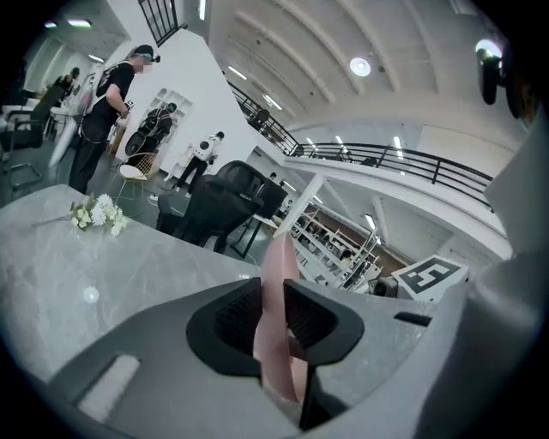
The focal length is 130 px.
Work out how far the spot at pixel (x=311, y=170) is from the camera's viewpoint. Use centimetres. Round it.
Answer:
391 centimetres
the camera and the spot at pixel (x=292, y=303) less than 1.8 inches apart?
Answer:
No
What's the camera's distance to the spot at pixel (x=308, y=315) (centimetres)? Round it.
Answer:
7 centimetres
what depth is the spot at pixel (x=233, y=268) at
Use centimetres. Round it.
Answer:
55 centimetres
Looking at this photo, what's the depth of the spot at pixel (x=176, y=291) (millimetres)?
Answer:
296 millimetres
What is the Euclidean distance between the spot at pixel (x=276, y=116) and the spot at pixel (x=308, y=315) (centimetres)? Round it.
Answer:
663 centimetres
